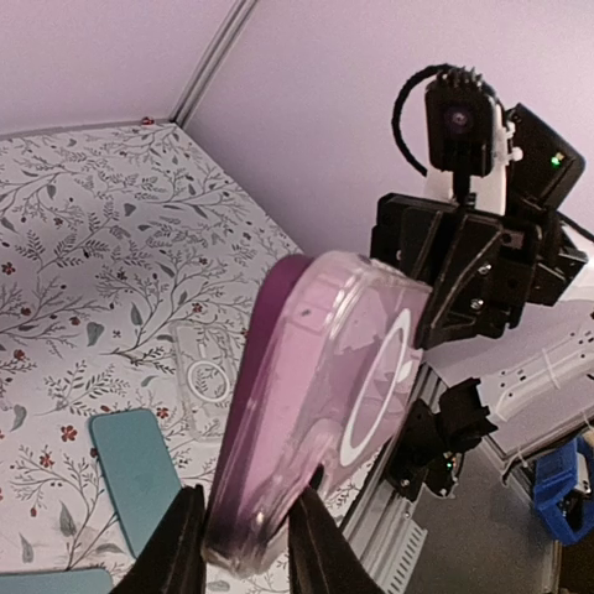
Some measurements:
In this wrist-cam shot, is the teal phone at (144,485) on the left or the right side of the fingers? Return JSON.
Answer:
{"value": "left"}
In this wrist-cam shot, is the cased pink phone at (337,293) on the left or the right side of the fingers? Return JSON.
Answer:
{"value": "right"}
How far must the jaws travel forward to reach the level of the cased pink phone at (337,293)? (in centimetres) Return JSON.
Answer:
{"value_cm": 0.8}
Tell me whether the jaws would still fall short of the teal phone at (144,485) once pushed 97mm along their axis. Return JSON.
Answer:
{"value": true}
